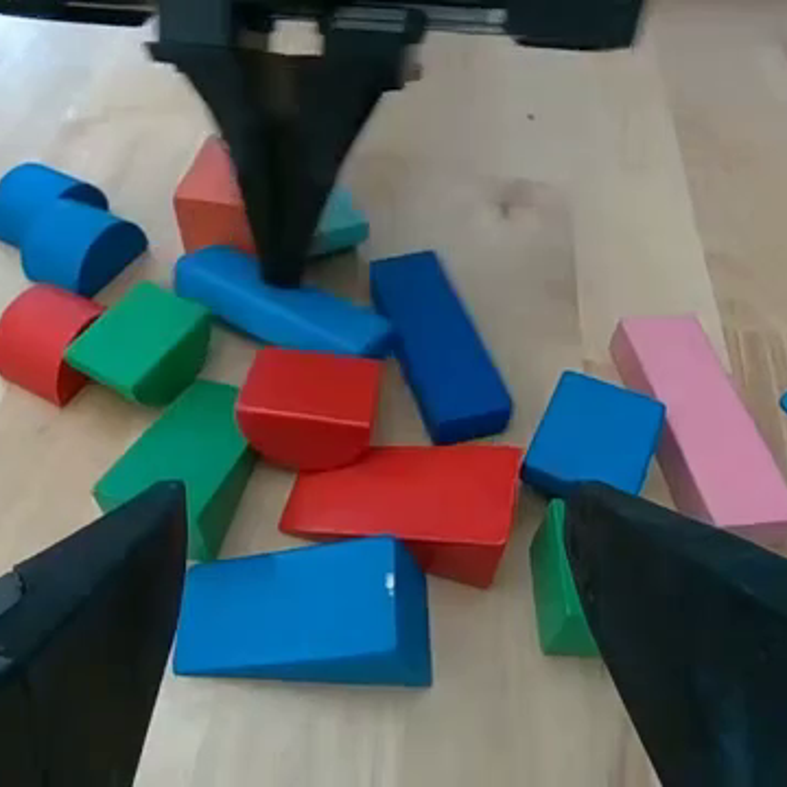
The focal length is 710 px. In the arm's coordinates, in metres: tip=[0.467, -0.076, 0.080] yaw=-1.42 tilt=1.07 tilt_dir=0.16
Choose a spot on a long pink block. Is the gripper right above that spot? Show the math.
Long pink block: at (729, 490)
Going straight down, the gripper lands at: (352, 677)
Gap right in the image ≈ 0.100 m
Gap up in the image ≈ 0.046 m
Image right, in the arm's axes = (cos(yaw), sin(yaw)) = (cos(-1.42), sin(-1.42)) = (0.150, -0.989)
Image up, in the arm's axes = (-sin(yaw), cos(yaw)) = (0.989, 0.150)
Move = gap right × image right + gap up × image up = 0.100 × (0.150, -0.989) + 0.046 × (0.989, 0.150) = (0.060, -0.092) m
Goal = tip + move = (0.467, -0.076) + (0.060, -0.092) = (0.527, -0.168) m
Distance to move = √(0.060² + (-0.092)²) = 0.110 m
Lined up (within 0.02 m)? 0.110 ≥ 0.02, so no
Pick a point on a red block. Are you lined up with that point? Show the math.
Red block: at (427, 495)
Going straight down, the gripper lands at: (352, 677)
Gap right in the image ≈ 0.020 m
Gap up in the image ≈ 0.045 m
Image right, in the arm's axes = (cos(yaw), sin(yaw)) = (cos(-1.42), sin(-1.42)) = (0.150, -0.989)
Image up, in the arm's axes = (-sin(yaw), cos(yaw)) = (0.989, 0.150)
Move = gap right × image right + gap up × image up = 0.020 × (0.150, -0.989) + 0.045 × (0.989, 0.150) = (0.048, -0.013) m
Goal = tip + move = (0.467, -0.076) + (0.048, -0.013) = (0.515, -0.089) m
Distance to move = √(0.048² + (-0.013)²) = 0.050 m
Lined up (within 0.02 m)? 0.050 ≥ 0.02, so no
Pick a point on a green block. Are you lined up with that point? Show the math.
Green block: at (191, 449)
Going straight down, the gripper lands at: (352, 677)
Gap right in the image ≈ -0.043 m
Gap up in the image ≈ 0.063 m
Image right, in the arm's axes = (cos(yaw), sin(yaw)) = (cos(-1.42), sin(-1.42)) = (0.150, -0.989)
Image up, in the arm's axes = (-sin(yaw), cos(yaw)) = (0.989, 0.150)
Move = gap right × image right + gap up × image up = -0.043 × (0.150, -0.989) + 0.063 × (0.989, 0.150) = (0.056, 0.052) m
Goal = tip + move = (0.467, -0.076) + (0.056, 0.052) = (0.523, -0.024) m
Distance to move = √(0.056² + 0.052²) = 0.076 m
Lined up (within 0.02 m)? 0.076 ≥ 0.02, so no
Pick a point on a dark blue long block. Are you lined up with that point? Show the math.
Dark blue long block: at (442, 353)
Going straight down, the gripper lands at: (352, 677)
Gap right in the image ≈ 0.031 m
Gap up in the image ≈ 0.099 m
Image right, in the arm's axes = (cos(yaw), sin(yaw)) = (cos(-1.42), sin(-1.42)) = (0.150, -0.989)
Image up, in the arm's axes = (-sin(yaw), cos(yaw)) = (0.989, 0.150)
Move = gap right × image right + gap up × image up = 0.031 × (0.150, -0.989) + 0.099 × (0.989, 0.150) = (0.103, -0.016) m
Goal = tip + move = (0.467, -0.076) + (0.103, -0.016) = (0.570, -0.092) m
Distance to move = √(0.103² + (-0.016)²) = 0.104 m
Lined up (within 0.02 m)? 0.104 ≥ 0.02, so no
